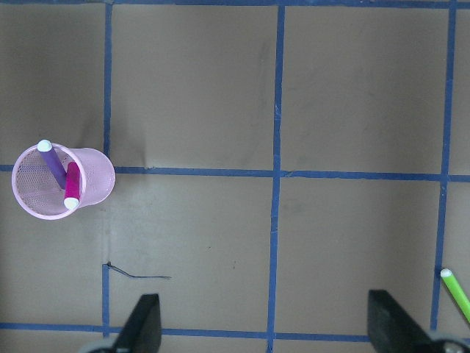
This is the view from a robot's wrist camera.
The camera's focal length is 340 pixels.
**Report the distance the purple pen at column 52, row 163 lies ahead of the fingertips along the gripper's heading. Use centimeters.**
24.8 cm

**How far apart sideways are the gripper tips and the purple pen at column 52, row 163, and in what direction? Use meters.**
Left by 0.229 m

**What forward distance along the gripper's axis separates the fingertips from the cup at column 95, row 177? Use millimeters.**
272 mm

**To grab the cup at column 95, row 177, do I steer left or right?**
Left

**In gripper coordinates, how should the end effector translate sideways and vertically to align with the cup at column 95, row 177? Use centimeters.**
Left by 19.0 cm / up by 2.6 cm

